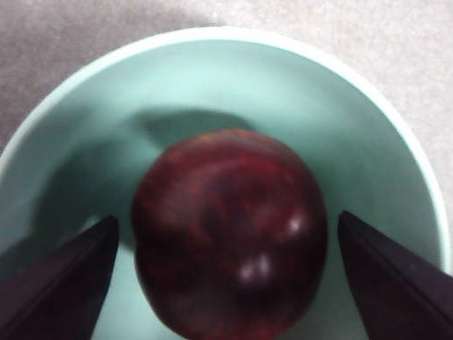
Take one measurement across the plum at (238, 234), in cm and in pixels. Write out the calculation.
Physical span ≈ 5.2 cm
Edge pixels: (133, 234), (327, 234)
Apparent span = 327 − 133 = 194 px
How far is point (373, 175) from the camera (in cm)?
12.3
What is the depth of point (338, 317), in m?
0.130
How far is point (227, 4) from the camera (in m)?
0.161
